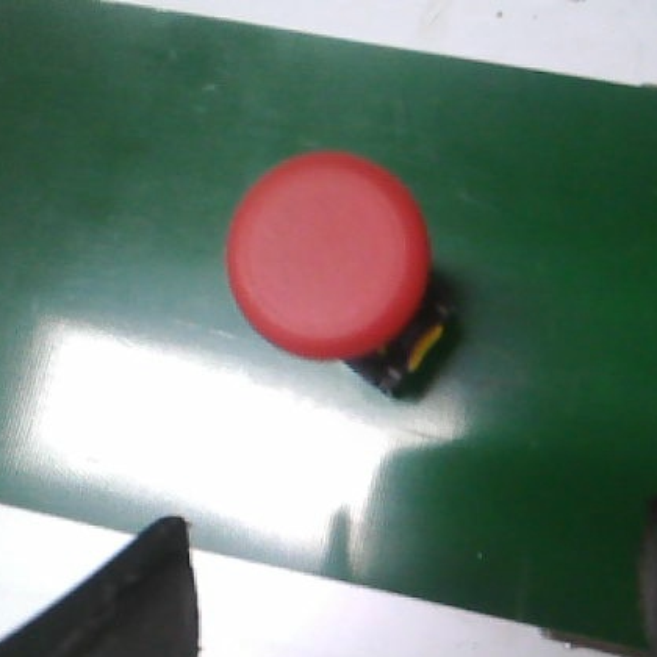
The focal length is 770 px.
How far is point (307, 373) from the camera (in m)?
0.21
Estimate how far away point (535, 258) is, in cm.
21.3
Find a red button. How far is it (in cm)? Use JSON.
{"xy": [329, 258], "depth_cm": 13.5}
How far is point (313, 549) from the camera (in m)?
0.21
